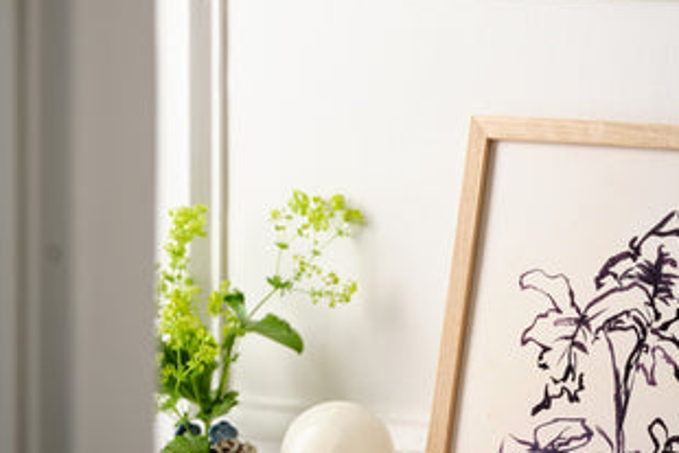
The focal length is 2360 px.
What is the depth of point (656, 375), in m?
1.429
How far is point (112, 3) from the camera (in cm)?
96.9
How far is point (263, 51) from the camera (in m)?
1.596
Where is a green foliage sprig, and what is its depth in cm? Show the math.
Location: (231, 314)
Edges: (158, 408), (331, 195)
Size in the image = √((331 - 158)² + (408 - 195)²) = 274 px
True size ≈ 18.1 cm
Distance = focal length · true size / size in the image = 2360 · 18.1 / 274 = 155.9 cm
